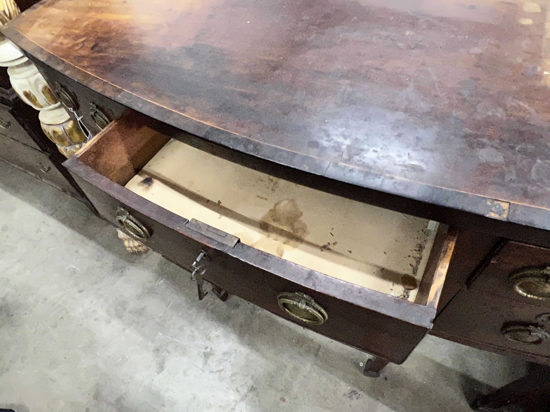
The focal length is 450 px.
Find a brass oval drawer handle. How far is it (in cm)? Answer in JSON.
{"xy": [302, 307], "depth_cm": 64.4}
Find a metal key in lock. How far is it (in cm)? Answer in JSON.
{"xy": [199, 274], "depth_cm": 77.0}
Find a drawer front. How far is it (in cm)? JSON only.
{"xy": [268, 276], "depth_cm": 63.3}
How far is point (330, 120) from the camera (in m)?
0.638
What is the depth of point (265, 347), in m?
1.135
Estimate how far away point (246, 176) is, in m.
0.908
